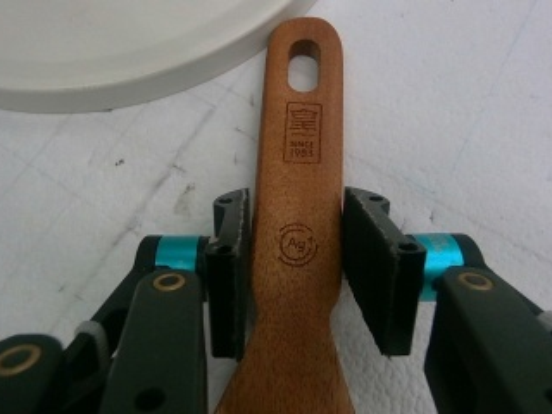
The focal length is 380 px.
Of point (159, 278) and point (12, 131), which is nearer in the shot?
point (159, 278)

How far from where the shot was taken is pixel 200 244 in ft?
0.250

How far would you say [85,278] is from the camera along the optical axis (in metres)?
0.104

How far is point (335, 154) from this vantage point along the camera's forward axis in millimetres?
94

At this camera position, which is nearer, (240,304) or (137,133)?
(240,304)

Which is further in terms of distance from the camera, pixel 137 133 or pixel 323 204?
pixel 137 133

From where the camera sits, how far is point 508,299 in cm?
6.2

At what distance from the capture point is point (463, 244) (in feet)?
0.250

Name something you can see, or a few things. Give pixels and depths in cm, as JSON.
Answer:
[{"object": "wooden spatula", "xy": [299, 226], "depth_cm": 8.8}]

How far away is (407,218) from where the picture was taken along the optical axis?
11.1 cm

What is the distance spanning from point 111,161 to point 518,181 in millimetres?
124

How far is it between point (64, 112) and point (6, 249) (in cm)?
4.6

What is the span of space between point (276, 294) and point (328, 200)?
25 millimetres

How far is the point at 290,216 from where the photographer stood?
88 millimetres

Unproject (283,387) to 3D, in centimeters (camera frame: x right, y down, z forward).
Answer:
(0.2, 3.7, 7.7)

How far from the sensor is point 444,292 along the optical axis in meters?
0.066

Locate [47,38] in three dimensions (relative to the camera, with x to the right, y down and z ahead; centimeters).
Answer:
(-7.2, -5.3, 11.4)

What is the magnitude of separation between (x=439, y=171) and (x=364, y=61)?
4.4 centimetres
